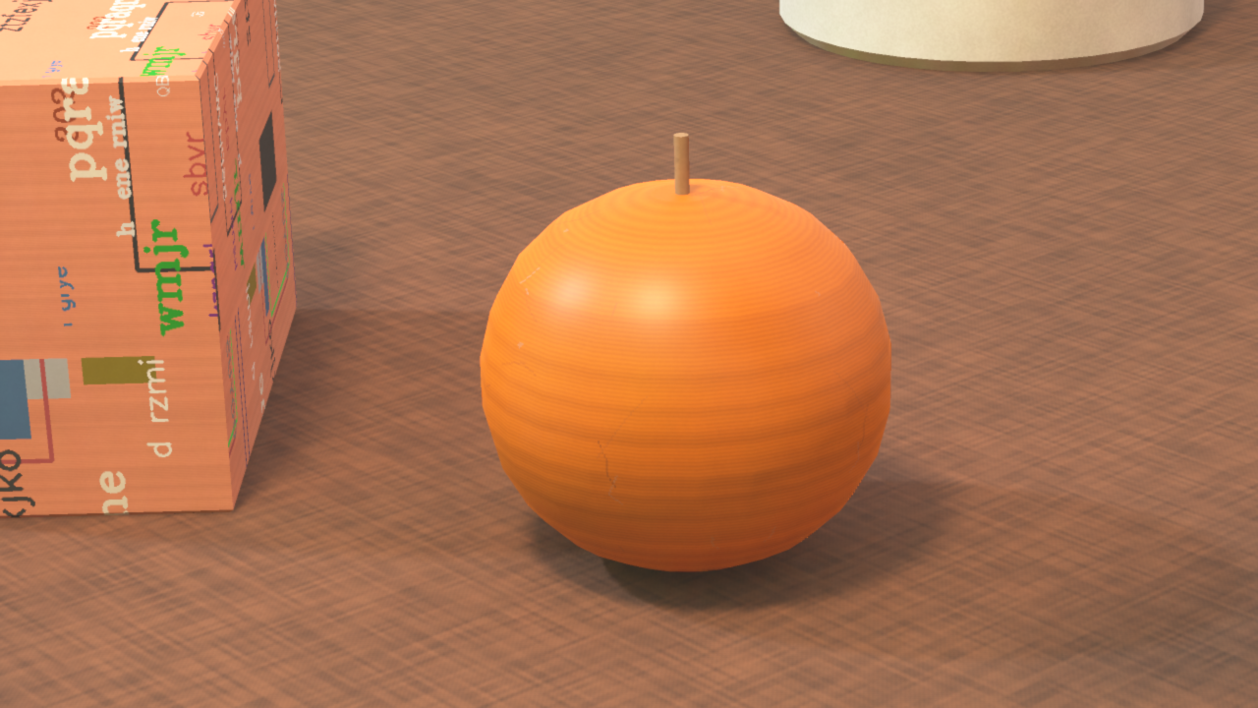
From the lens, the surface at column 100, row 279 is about 52.2 centimetres away.
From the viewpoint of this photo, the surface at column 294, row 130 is 77.9 centimetres away.
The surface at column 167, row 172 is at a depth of 51.5 centimetres.
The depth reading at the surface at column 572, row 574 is 50.9 centimetres.
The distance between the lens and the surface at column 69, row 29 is 54.4 centimetres.
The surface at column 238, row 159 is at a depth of 55.6 centimetres.
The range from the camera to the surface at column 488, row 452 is 56.2 centimetres.
